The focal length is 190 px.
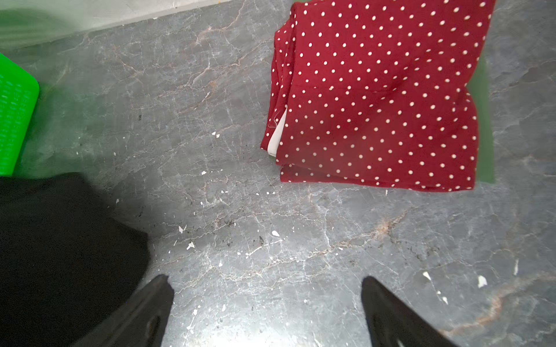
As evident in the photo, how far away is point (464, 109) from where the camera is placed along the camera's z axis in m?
0.176

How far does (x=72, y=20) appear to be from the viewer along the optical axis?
1.182 ft

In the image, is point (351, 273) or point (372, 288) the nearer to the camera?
point (372, 288)

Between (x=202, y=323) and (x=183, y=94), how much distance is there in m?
0.287

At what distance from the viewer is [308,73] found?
20.3cm

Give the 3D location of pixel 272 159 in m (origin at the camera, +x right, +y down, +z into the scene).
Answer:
(0.006, -0.017, 0.250)

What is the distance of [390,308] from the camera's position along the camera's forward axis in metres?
0.073

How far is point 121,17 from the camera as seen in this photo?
34.6 centimetres

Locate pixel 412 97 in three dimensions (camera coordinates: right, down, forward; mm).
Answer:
(130, -64, 174)

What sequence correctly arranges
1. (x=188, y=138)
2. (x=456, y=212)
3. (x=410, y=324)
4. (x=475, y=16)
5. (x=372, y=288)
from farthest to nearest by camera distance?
1. (x=188, y=138)
2. (x=456, y=212)
3. (x=475, y=16)
4. (x=372, y=288)
5. (x=410, y=324)

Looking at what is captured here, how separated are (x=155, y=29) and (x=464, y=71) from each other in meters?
0.417

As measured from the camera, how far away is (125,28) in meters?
0.338

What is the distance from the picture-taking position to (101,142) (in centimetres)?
30.4

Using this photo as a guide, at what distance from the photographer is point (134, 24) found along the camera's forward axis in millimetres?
337

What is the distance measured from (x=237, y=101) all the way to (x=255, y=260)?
7.79 inches

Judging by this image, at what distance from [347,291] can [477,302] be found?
0.392ft

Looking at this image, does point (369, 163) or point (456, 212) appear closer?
point (369, 163)

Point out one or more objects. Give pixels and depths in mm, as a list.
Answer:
- dark green skirt [484,120]: 215 mm
- red polka-dot skirt [375,99]: 188 mm
